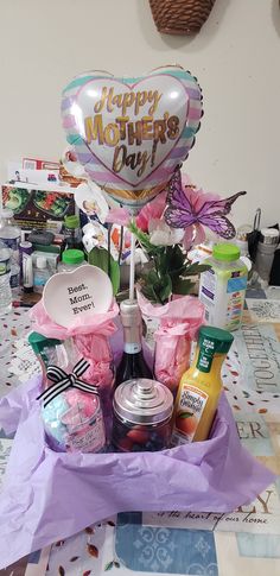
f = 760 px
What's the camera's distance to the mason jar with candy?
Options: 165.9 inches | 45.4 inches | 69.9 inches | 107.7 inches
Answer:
45.4 inches
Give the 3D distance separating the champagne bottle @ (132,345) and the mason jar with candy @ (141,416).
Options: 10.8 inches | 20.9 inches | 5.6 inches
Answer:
5.6 inches
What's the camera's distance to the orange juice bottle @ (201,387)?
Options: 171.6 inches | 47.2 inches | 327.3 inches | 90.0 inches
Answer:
47.2 inches
